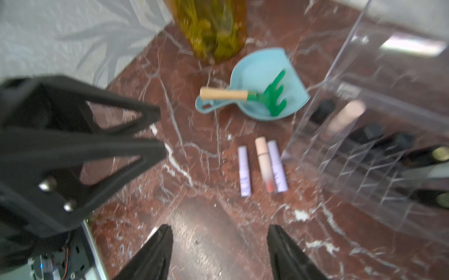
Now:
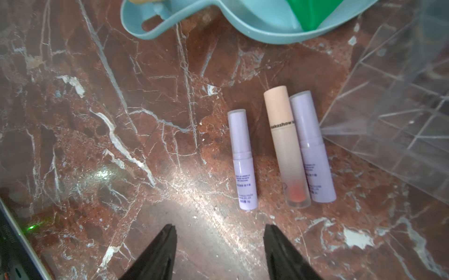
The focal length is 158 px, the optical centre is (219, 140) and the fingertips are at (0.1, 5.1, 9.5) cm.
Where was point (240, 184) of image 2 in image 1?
[242, 182]
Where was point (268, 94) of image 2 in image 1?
[257, 140]
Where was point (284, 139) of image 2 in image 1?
[263, 161]
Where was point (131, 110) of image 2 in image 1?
[184, 144]
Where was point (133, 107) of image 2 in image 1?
[186, 142]
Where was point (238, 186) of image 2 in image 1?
[241, 184]
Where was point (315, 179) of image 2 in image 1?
[277, 180]
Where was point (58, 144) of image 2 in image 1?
[133, 160]
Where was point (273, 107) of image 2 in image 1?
[259, 146]
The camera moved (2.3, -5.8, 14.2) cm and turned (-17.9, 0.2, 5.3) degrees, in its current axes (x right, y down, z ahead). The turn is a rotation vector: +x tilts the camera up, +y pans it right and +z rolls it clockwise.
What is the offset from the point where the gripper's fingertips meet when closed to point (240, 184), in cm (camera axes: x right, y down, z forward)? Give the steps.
Same point in image 1: (242, 182)
Lens distortion: small
Corrected for the turn = (242, 182) rotated by (17.9, -0.2, -5.3) degrees = (242, 130)
Shift in y = 130 - 184 = -54 px
Pixels from centre = 130 - 140 = -10 px
Depth = (focal length * move down - pixels from centre * move ahead) / shift = (158 * (-5.8) - (-10) * 14.2) / (-54) = (-916.4 - (-142)) / (-54) = -774.4 / (-54) = 14.3 cm
Right of the camera: about 1.9 cm
Down from the camera: about 3.7 cm
From the fingertips = (right, down, depth) - fingertips = (1.9, 3.7, 14.3) - (0.1, 5.1, 9.5) = (1.8, -1.4, 4.8) cm
Between the fingers? no
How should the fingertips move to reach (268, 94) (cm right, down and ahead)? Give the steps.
Same point in image 1: (257, 140)
Lens distortion: small, but non-square pixels can throw off triangulation
Depth by eye: about 12.8 cm
Right of the camera: about 4.0 cm
Down from the camera: about -3.5 cm
From the fingertips = (right, down, depth) - fingertips = (4.0, -3.5, 12.8) - (0.1, 5.1, 9.5) = (3.9, -8.6, 3.3) cm
Between the fingers? no
